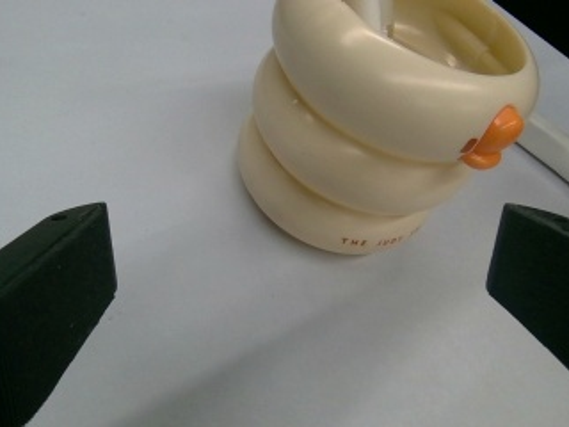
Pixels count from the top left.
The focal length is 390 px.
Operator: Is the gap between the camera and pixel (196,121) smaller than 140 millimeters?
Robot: No.
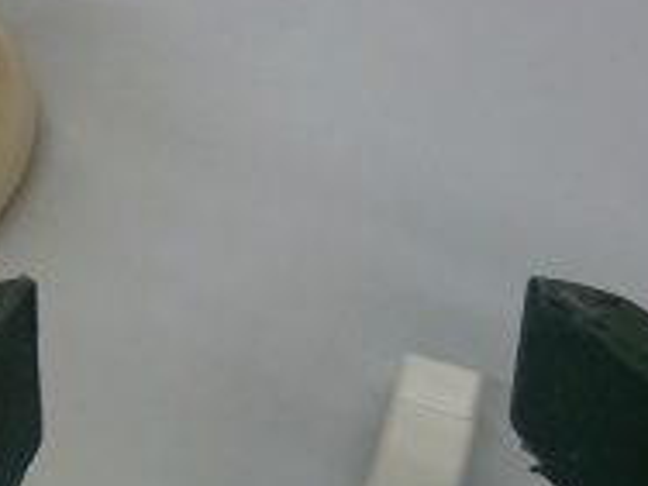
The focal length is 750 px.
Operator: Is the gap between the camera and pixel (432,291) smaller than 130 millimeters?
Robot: No.
